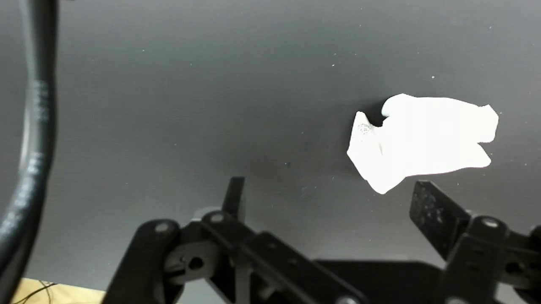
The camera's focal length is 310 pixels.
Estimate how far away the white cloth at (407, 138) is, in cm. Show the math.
True size ≈ 19.1 cm
Endpoints: (348, 155), (497, 115)
Apparent size = sqrt((497 - 348)^2 + (155 - 115)^2) = 154 px
Depth = focal length * true size / apparent size = 310 * 19.1 / 154 = 38.4 cm
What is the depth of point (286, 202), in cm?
47.6
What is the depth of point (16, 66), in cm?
41.7
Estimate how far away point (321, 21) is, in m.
0.363
